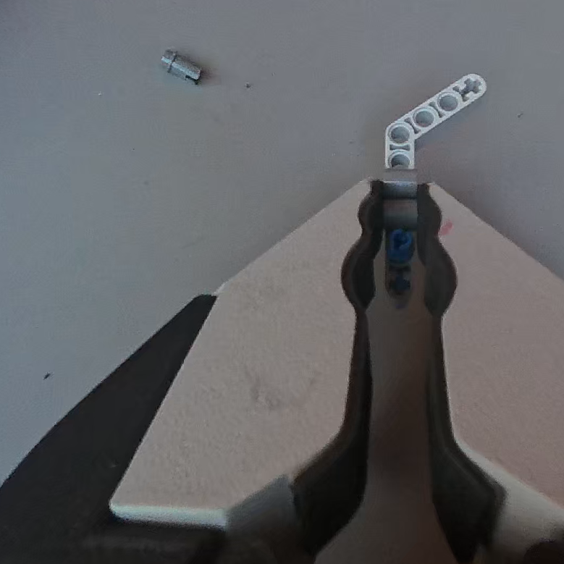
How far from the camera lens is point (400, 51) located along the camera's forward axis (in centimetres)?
18.7

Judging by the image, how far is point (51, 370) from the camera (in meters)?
0.134

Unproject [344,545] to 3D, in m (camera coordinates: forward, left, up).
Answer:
(0.141, -0.017, -0.061)

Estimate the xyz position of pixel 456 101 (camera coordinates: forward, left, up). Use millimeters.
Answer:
(161, -53, 53)

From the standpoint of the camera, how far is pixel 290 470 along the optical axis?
2.79 inches

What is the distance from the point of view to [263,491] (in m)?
0.070

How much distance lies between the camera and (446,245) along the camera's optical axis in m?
0.102

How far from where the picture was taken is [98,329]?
0.138 meters

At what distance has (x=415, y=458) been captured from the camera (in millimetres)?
152

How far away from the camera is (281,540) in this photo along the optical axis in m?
0.072

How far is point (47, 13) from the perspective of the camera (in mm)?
154
